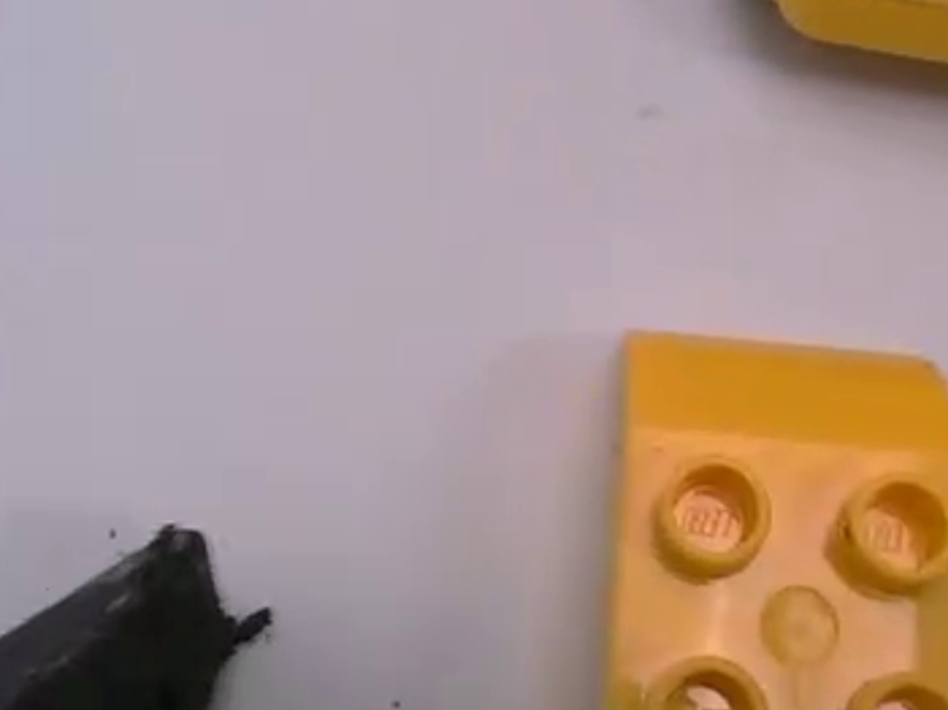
how far to the part-hidden orange plastic block at (794,662) from the fingertips
Report lengths in inches.
Answer: Right now, the part-hidden orange plastic block at (794,662) is 0.6 inches from the gripper tips.
